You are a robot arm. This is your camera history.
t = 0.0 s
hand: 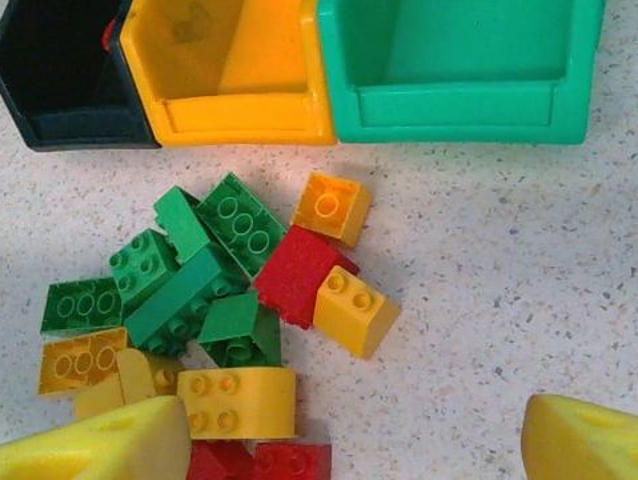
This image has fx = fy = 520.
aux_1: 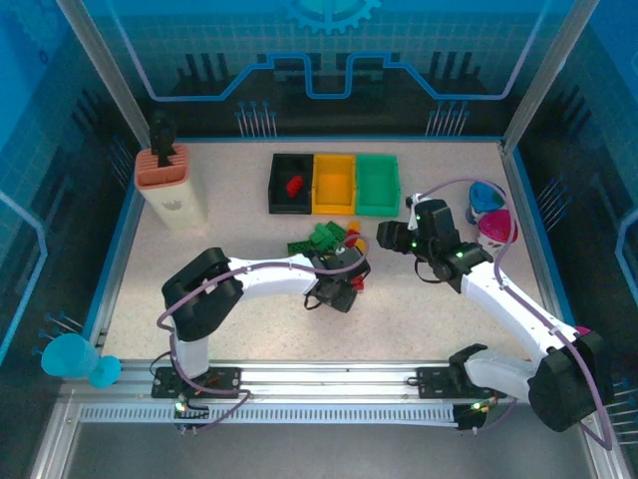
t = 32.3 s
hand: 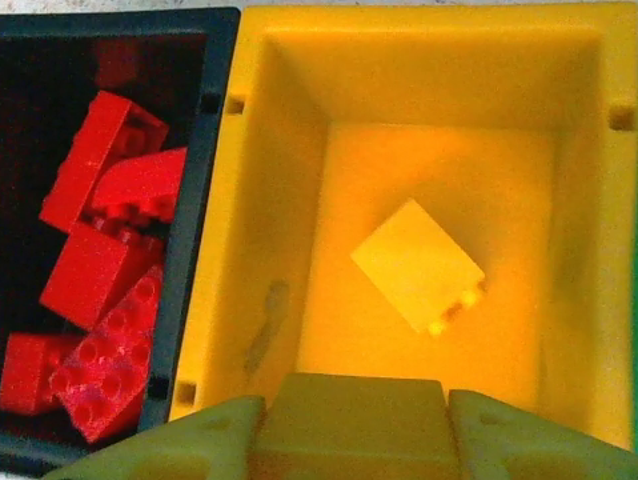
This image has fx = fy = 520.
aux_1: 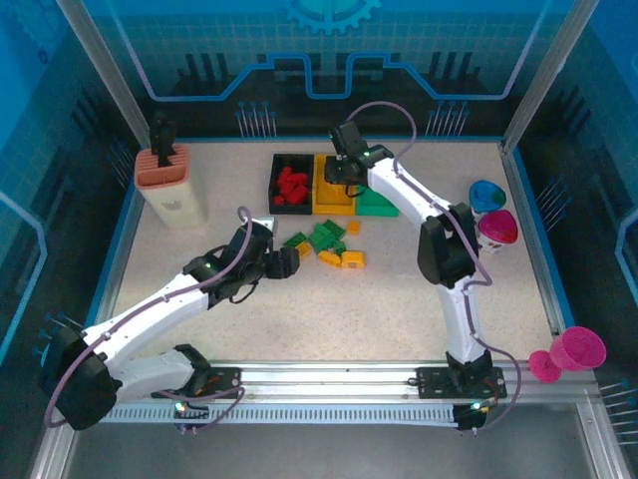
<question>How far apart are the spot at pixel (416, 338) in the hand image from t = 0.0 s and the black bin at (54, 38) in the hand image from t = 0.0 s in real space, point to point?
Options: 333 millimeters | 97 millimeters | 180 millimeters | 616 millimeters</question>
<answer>333 millimeters</answer>
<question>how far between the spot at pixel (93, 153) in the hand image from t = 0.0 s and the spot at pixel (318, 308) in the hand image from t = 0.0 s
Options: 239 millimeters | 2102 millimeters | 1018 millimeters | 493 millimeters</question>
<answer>239 millimeters</answer>
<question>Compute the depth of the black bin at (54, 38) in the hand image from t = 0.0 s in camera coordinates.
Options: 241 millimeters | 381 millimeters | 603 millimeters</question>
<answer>381 millimeters</answer>
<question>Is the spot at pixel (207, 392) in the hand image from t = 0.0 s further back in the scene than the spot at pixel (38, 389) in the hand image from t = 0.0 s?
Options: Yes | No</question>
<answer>No</answer>
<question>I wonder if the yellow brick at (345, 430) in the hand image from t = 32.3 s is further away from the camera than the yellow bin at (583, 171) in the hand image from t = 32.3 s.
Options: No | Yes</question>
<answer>No</answer>
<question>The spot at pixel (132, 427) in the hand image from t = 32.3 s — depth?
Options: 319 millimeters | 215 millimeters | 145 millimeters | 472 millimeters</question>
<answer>215 millimeters</answer>
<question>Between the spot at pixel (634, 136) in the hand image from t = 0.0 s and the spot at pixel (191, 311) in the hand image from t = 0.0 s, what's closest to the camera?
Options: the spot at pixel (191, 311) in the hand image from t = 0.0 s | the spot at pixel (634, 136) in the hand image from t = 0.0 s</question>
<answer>the spot at pixel (634, 136) in the hand image from t = 0.0 s</answer>
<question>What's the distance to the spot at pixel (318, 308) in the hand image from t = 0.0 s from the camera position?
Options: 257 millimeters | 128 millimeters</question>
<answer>257 millimeters</answer>
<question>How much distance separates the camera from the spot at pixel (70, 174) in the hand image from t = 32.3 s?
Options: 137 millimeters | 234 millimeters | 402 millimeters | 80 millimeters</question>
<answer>234 millimeters</answer>
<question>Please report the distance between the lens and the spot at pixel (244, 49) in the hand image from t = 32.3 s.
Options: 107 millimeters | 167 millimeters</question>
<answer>167 millimeters</answer>
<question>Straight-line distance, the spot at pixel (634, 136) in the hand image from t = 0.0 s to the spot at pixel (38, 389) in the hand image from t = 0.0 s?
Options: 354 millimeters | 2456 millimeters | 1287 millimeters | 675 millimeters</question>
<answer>354 millimeters</answer>
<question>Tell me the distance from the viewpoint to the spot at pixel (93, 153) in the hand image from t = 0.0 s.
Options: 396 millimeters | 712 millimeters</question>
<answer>396 millimeters</answer>
